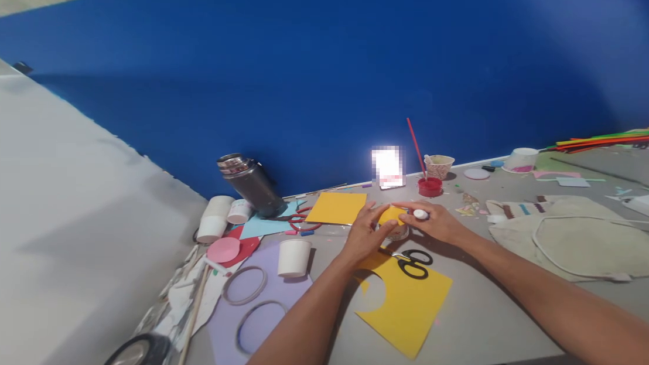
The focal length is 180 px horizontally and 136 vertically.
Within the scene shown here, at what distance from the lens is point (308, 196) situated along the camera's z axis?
61.8cm

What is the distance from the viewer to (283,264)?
37.4 centimetres

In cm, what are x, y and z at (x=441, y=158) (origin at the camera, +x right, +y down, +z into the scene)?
(34.9, -9.7, 51.0)

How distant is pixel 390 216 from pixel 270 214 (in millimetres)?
356

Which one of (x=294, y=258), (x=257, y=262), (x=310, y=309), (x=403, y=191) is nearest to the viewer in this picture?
(x=310, y=309)

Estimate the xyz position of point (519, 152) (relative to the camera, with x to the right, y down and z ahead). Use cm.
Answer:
(52.0, -10.7, 42.9)

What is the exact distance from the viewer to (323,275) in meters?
0.297

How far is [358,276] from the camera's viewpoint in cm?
34.3

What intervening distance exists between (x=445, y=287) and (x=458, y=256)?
0.251 feet

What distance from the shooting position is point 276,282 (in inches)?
15.16

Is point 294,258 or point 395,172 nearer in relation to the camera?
point 294,258

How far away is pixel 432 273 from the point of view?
0.309 meters

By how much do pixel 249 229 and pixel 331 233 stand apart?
9.48 inches

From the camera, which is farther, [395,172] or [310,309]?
[395,172]

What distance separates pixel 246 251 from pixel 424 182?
508 millimetres

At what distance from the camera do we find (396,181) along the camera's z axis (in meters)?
0.547

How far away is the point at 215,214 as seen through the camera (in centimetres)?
57.1

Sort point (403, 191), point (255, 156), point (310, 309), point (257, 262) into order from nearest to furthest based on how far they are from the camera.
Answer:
1. point (310, 309)
2. point (257, 262)
3. point (403, 191)
4. point (255, 156)

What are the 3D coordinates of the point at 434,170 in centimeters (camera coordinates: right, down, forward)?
(31.6, -4.7, 49.7)

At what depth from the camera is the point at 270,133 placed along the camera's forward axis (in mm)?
1094

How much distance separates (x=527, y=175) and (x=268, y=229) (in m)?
0.736

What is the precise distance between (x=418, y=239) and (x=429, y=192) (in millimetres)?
176

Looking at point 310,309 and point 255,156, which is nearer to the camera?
point 310,309
